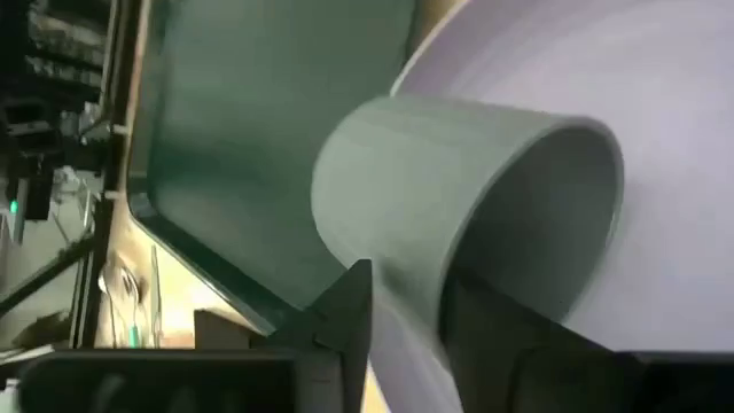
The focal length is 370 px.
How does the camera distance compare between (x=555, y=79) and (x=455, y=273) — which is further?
(x=555, y=79)

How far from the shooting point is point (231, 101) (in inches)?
14.54

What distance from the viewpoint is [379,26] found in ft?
0.802

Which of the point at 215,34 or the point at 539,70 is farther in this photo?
the point at 215,34

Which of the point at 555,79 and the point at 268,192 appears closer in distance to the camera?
the point at 555,79

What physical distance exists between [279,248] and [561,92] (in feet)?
0.749

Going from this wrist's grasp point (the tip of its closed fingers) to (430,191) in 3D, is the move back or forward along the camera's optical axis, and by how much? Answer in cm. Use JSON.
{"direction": "back", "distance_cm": 1.8}

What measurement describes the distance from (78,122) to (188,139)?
1.063 feet

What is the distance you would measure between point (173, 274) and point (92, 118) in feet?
1.187

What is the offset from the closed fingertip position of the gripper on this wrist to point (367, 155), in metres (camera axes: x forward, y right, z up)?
(0.004, -0.011, 0.035)

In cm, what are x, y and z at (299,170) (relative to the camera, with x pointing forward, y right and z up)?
(29.5, -5.4, 3.0)

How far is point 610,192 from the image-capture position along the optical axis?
4.79 inches

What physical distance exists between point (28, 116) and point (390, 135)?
52.2 cm

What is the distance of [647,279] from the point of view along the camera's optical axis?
0.143 metres

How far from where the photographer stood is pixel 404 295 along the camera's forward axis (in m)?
0.097

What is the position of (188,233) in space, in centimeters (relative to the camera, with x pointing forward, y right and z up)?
(41.2, -19.9, -2.7)

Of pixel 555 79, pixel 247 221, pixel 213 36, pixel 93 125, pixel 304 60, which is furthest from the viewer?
pixel 93 125

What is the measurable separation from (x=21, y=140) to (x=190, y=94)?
21.0 centimetres

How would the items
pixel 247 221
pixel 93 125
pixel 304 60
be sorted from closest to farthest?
pixel 304 60 → pixel 247 221 → pixel 93 125

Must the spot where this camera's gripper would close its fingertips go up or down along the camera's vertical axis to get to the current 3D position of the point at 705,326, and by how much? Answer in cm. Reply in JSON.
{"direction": "down", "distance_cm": 2.3}

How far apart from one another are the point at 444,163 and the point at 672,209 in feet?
0.351

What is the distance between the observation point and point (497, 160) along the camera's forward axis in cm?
8.3

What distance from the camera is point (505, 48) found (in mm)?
184

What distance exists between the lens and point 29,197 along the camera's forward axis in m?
0.947

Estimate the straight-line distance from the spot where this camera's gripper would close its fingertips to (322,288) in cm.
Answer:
17.0

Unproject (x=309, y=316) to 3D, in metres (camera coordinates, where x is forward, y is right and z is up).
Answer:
(0.070, -0.011, -0.020)

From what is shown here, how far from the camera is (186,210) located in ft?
1.379
